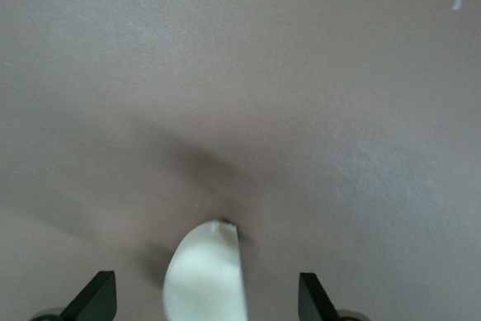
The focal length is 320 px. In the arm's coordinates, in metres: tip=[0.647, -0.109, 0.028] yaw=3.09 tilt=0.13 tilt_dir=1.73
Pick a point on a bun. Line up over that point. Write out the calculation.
Bun: pixel (206, 287)
Going straight down, the gripper lands at: (206, 292)
Gap right in the picture ≈ 0.000 m
Gap up in the picture ≈ 0.004 m
Picture right, in the arm's axes = (cos(yaw), sin(yaw)) = (cos(3.09), sin(3.09)) = (-0.999, 0.052)
Picture up, in the arm's axes = (-sin(yaw), cos(yaw)) = (-0.052, -0.999)
Move = gap right * picture right + gap up * picture up = 0.000 * (-0.999, 0.052) + 0.004 * (-0.052, -0.999) = (0.000, -0.004) m
Goal = tip + move = (0.647, -0.109) + (0.000, -0.004) = (0.647, -0.113) m
Length of the move = sqrt(0.000^2 + (-0.004)^2) = 0.004 m
Lined up before moving (within 0.02 m)? 0.004 < 0.02, so yes
